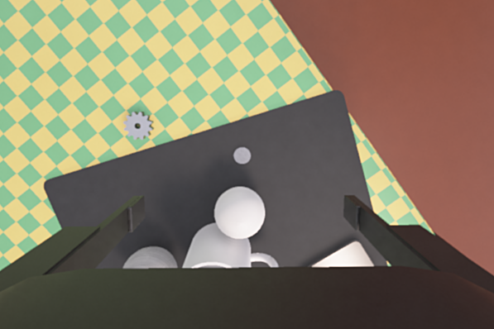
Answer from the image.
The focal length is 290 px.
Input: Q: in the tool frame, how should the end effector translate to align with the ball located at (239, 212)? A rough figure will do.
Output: left 7 mm / down 77 mm
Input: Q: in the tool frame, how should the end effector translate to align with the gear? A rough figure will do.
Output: left 150 mm / up 24 mm
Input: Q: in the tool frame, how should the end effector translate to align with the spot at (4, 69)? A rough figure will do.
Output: left 322 mm / up 102 mm
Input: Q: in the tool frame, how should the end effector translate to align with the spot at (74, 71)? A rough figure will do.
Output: left 229 mm / up 99 mm
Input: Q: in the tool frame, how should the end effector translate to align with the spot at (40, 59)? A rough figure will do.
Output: left 273 mm / up 114 mm
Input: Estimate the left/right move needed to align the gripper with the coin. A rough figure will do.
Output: left 5 mm
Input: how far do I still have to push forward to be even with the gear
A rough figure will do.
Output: 244 mm
